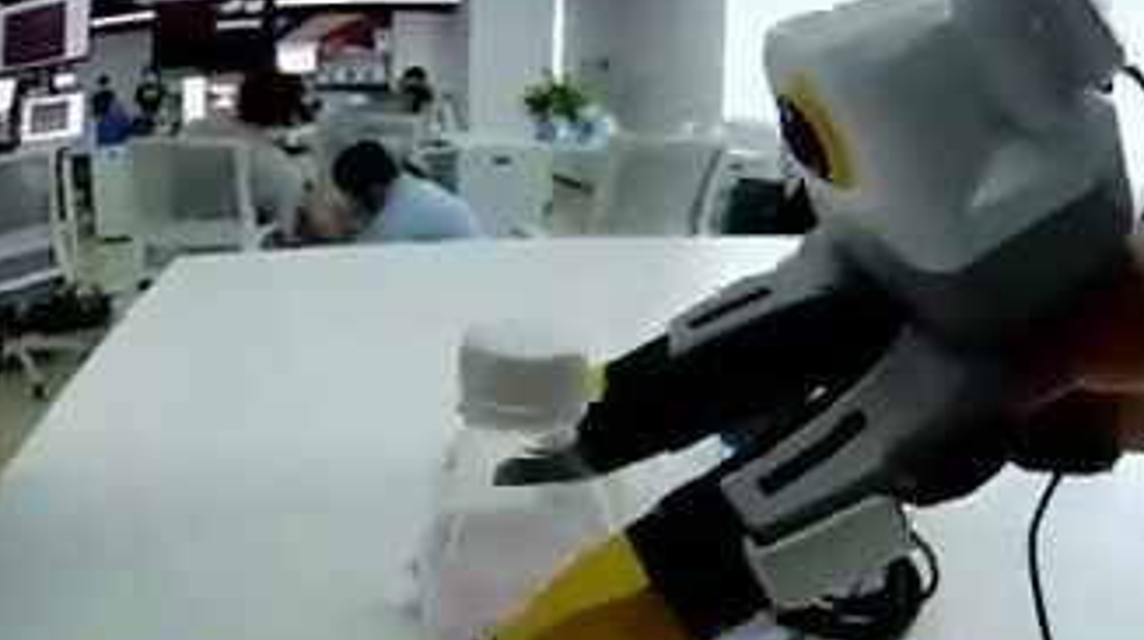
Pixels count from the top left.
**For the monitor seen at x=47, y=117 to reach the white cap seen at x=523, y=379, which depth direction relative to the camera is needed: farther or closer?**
closer

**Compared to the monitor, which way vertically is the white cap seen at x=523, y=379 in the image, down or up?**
down

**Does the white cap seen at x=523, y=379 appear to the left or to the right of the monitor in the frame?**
right

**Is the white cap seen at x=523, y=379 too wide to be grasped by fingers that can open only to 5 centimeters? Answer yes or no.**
no

